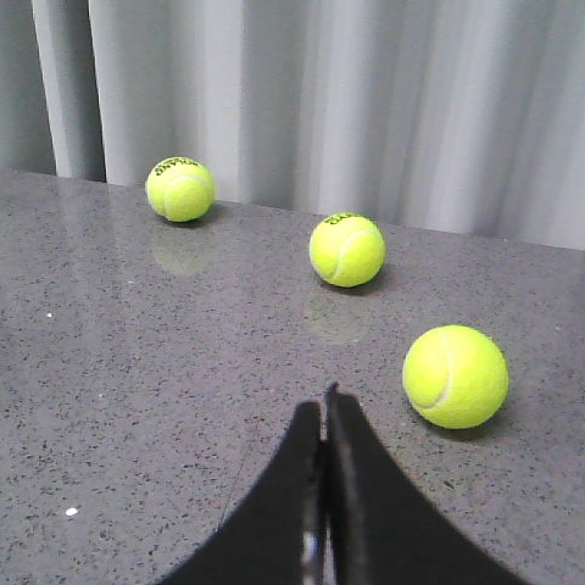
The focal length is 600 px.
How wide is the yellow ball at pixel [455, 372], so I know how far to open the claw? I need it in m. Reply in plain English.
Answer: I'd put it at 0.066 m.
Across, is the Wilson tennis ball at pixel [178, 185] bigger than 0.2 m? (yes/no)
Answer: No.
the yellow ball at pixel [455, 372] or the Wilson tennis ball at pixel [178, 185] nearer to camera
Reply in plain English.
Answer: The yellow ball, by the look of it.
